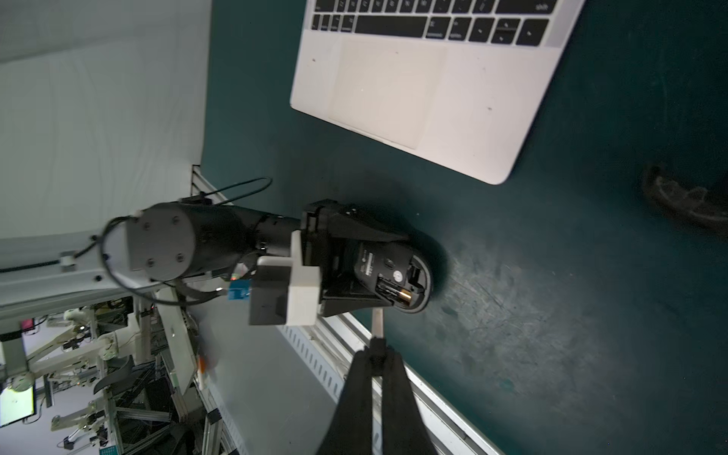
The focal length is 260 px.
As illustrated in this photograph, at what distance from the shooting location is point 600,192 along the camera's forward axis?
0.566ft

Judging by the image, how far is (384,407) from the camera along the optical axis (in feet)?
0.233

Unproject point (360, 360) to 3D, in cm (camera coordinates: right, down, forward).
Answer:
(-0.3, 4.5, 8.9)

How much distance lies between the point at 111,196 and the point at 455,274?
0.692 meters

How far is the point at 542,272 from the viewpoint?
7.66 inches

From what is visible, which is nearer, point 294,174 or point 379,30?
point 379,30

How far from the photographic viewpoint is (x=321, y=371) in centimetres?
35.9

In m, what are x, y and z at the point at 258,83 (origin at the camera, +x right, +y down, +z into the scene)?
(-0.188, -0.221, 0.433)

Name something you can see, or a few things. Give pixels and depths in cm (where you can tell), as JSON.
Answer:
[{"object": "loose black battery cover", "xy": [685, 201]}, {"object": "black mouse", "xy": [394, 272], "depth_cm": 24.1}, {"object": "silver laptop", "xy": [433, 98], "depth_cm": 23.7}, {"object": "wireless mouse receiver", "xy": [377, 320], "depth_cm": 10.2}]

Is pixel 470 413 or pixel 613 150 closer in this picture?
pixel 613 150

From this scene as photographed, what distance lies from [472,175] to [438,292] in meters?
0.107

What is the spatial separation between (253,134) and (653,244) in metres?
0.506

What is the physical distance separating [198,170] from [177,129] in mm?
94

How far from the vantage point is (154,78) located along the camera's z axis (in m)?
0.500

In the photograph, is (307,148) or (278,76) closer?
(307,148)

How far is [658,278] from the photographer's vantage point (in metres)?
0.158

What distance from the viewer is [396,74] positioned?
261 mm

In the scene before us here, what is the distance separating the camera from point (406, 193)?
264 millimetres
